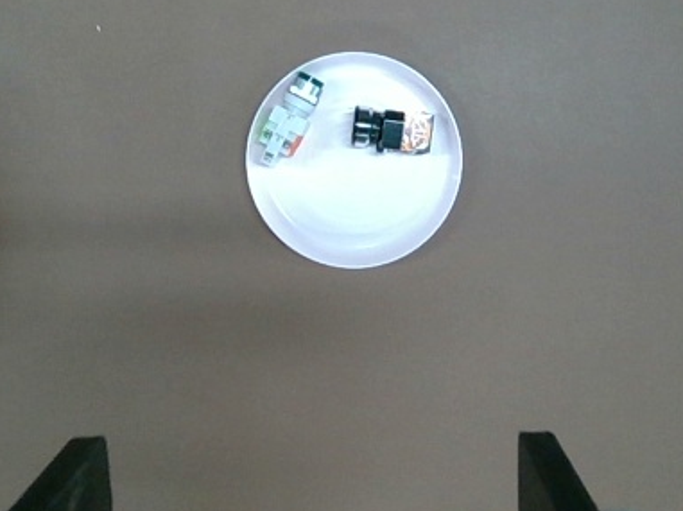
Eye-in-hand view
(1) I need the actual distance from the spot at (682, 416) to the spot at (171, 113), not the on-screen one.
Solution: 53.7cm.
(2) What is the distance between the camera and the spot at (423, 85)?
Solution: 58.2cm.
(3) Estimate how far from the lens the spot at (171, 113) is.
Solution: 60.8cm.
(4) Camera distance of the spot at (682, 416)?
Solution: 63.7cm.
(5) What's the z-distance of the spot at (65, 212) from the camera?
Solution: 62.7cm.
